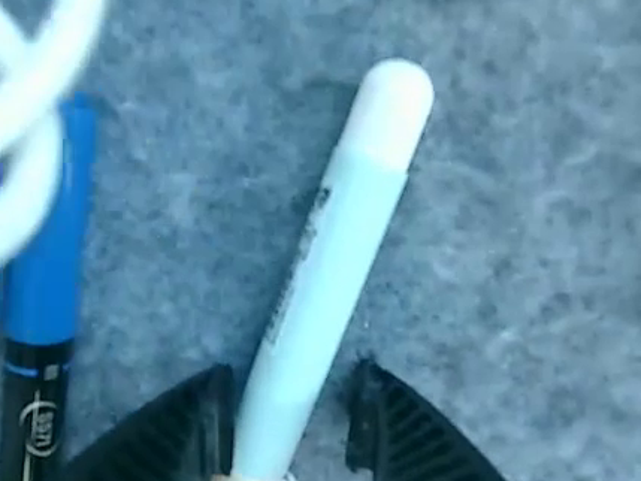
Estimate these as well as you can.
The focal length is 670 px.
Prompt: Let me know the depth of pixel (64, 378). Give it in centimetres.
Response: 11.3

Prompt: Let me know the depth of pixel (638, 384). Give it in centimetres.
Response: 12.0

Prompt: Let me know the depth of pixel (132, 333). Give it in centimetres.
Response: 11.8

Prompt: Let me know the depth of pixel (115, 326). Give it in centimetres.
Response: 11.7

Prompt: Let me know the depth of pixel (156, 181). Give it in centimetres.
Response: 11.1

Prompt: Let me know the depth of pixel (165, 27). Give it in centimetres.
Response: 10.5

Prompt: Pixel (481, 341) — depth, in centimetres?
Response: 11.8

